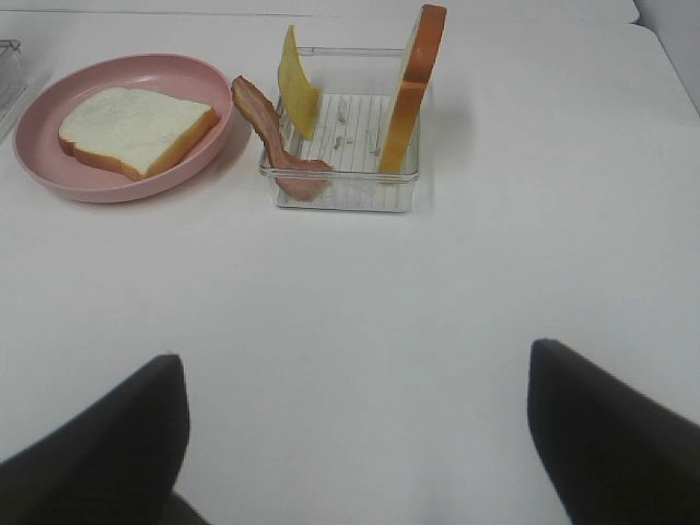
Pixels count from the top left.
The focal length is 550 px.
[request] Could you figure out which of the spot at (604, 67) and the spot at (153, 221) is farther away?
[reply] The spot at (604, 67).
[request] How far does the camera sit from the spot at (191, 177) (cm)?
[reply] 51.3 centimetres.
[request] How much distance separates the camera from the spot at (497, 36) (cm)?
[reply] 65.4 centimetres.
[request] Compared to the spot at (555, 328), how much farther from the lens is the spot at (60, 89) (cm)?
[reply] 16.8 centimetres.
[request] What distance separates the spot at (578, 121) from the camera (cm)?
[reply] 54.8 centimetres.
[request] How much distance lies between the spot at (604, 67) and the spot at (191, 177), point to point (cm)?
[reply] 45.7 centimetres.
